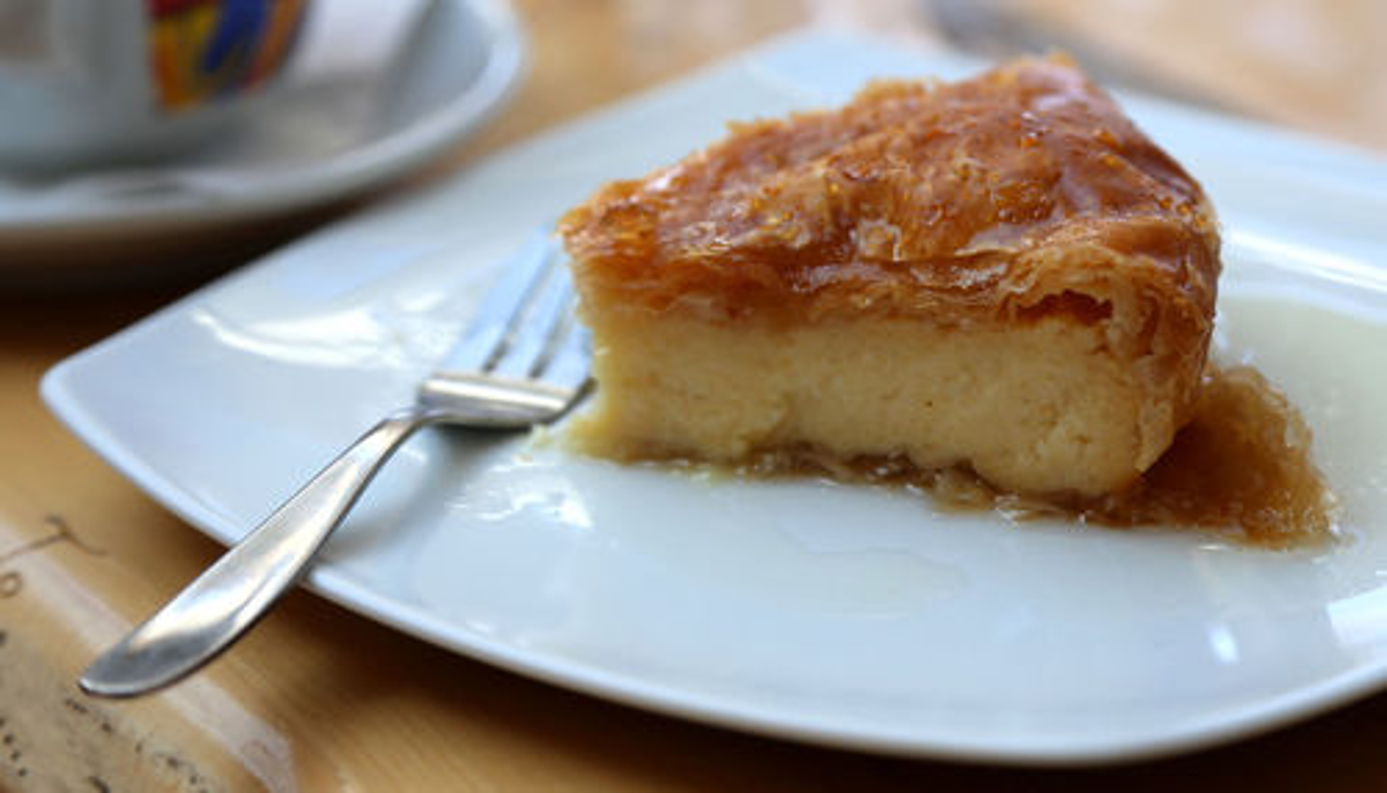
- Of the fork handle at (248, 572) and the silver fork at (461, 392), which sits deeper in the scene?
- The silver fork
- Could you tell me how long the dessert slice at (905, 286) is in the real world, in mm?
- 101 mm
- How wide must the gripper open to fit around the dessert slice at (905, 286), in mm?
- 60 mm
- How far is the dessert slice at (905, 286) located from the fork handle at (248, 572), in mm?
- 109 mm
- What distance is the caramelized top crust at (922, 214) from the camera at, in mm?
- 327 mm
